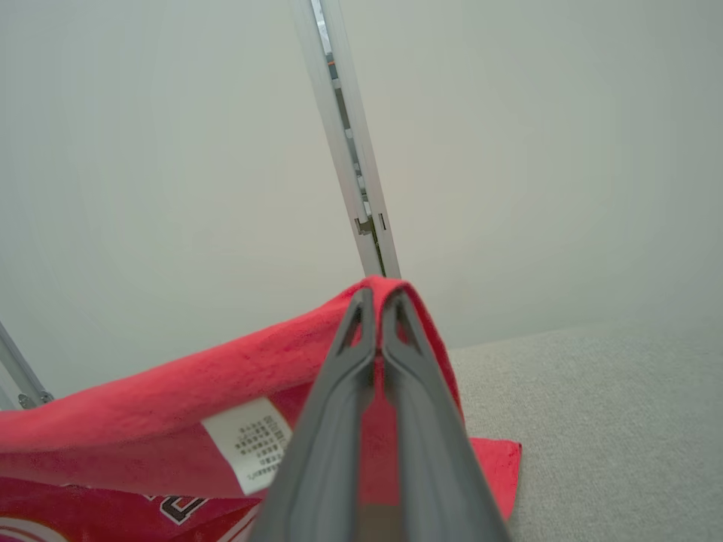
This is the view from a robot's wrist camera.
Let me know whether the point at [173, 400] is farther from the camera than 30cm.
no
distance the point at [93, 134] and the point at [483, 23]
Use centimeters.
77.4cm
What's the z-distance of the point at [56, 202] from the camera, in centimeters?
80.7cm
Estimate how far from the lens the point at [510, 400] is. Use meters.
0.377m
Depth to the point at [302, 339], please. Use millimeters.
121mm
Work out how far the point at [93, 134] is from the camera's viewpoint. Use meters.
0.745m
